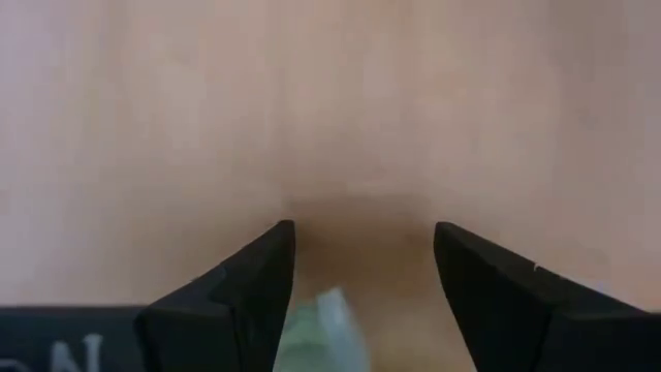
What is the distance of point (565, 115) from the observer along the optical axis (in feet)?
0.335

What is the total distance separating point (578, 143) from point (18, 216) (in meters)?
0.163

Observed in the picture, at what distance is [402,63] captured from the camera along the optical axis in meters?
0.096

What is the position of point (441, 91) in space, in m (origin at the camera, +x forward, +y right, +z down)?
(0.098, 0.033, -0.028)

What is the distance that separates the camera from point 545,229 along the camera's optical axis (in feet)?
0.341

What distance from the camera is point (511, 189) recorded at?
0.102 m

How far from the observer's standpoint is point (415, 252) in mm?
101

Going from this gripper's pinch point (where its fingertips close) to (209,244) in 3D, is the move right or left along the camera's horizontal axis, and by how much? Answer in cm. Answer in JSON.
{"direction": "left", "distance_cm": 4.5}

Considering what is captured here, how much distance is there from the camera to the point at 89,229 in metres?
0.091

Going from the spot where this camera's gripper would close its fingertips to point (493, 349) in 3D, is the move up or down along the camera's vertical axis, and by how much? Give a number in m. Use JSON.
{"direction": "down", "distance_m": 0.017}

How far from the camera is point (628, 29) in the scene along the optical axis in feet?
0.336

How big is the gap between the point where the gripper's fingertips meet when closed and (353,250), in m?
0.010

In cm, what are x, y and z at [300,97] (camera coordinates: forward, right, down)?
(9.4, -0.8, -2.5)

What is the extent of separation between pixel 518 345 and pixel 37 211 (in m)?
0.120

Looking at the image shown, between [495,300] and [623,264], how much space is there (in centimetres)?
6.9

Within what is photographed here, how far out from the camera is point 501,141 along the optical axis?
101 millimetres

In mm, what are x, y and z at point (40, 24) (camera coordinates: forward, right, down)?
(86, -75, -42)

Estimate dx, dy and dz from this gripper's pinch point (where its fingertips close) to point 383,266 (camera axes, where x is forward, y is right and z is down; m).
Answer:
(-0.009, 0.006, 0.005)

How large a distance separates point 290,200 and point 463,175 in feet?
0.170

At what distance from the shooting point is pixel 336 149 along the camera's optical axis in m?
0.096

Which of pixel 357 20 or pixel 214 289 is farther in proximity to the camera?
pixel 357 20

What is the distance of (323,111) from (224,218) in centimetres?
4.1

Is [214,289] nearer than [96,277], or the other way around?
[214,289]

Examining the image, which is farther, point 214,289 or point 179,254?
point 179,254
